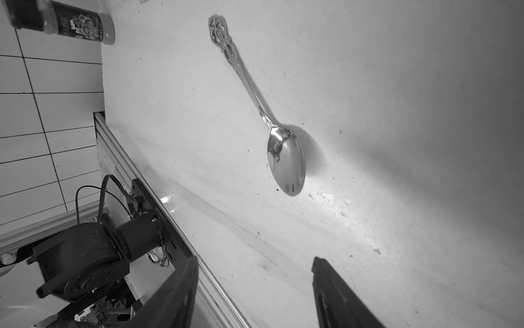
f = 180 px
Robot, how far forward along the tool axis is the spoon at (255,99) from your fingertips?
4.0 inches
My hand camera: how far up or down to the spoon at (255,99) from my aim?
up: 2.5 inches
